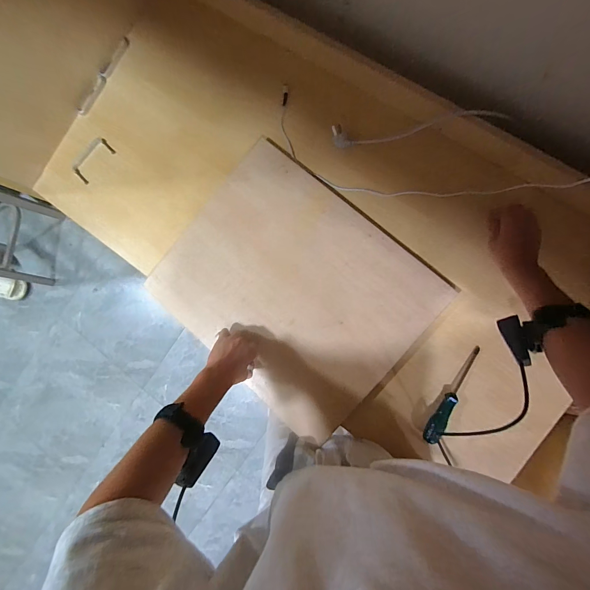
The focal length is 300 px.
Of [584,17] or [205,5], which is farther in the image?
[205,5]

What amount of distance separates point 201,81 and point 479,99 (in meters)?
0.586

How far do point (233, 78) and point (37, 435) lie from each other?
186.4 cm

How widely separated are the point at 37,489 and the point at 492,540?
213.5cm

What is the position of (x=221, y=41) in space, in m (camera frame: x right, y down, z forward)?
(-0.162, -0.556, 0.664)

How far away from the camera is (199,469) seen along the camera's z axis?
41.5 centimetres

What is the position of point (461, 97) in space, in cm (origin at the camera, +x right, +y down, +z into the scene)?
(34.8, -41.5, 63.4)

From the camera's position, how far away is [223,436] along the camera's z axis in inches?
55.08

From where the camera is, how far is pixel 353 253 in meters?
0.588

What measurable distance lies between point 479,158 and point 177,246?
615mm

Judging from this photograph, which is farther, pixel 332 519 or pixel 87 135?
pixel 87 135

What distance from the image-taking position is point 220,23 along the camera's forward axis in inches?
25.87

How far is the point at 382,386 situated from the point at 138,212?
0.641 meters

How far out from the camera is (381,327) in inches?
22.57

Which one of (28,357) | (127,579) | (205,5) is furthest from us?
(28,357)

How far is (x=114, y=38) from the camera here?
26.63 inches

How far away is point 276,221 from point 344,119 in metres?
0.242

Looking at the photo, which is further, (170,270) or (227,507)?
(227,507)

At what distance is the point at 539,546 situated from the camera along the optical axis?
197mm

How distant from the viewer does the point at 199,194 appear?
0.638 meters

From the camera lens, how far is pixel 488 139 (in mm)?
533

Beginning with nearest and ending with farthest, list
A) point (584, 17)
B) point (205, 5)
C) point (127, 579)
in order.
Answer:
point (127, 579), point (584, 17), point (205, 5)

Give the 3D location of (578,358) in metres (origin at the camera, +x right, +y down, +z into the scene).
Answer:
(0.346, 0.078, 0.369)
